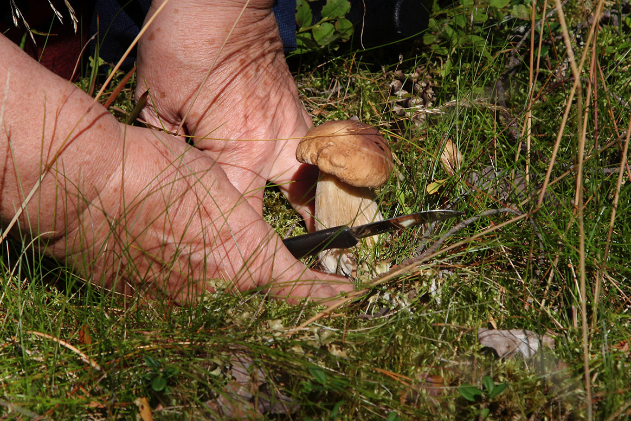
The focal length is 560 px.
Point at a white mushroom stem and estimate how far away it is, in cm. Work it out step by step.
Location: (343, 213)
Edges: (339, 179), (345, 275)
Size in the image = sqrt((345 - 339)**2 + (275 - 179)**2) = 96 px
Real size ~ 5.3 cm
Depth = focal length * real size / size in the image = 560 * 5.3 / 96 = 30.9 cm
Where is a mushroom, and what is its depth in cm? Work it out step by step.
Location: (345, 180)
Edges: (345, 275), (346, 120)
Size in the image = sqrt((346 - 345)**2 + (275 - 120)**2) = 155 px
Real size ~ 8.1 cm
Depth = focal length * real size / size in the image = 560 * 8.1 / 155 = 29.3 cm
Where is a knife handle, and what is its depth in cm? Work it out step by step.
Location: (320, 241)
Edges: (285, 247), (354, 235)
Size in the image = sqrt((354 - 285)**2 + (247 - 235)**2) = 70 px
Real size ~ 3.7 cm
Depth = focal length * real size / size in the image = 560 * 3.7 / 70 = 29.6 cm
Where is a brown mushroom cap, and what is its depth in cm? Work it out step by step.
Location: (347, 153)
Edges: (302, 139), (392, 165)
Size in the image = sqrt((392 - 302)**2 + (165 - 139)**2) = 94 px
Real size ~ 4.7 cm
Depth = focal length * real size / size in the image = 560 * 4.7 / 94 = 28.0 cm
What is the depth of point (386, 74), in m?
0.400
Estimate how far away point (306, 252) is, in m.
0.298
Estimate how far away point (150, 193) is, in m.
0.265
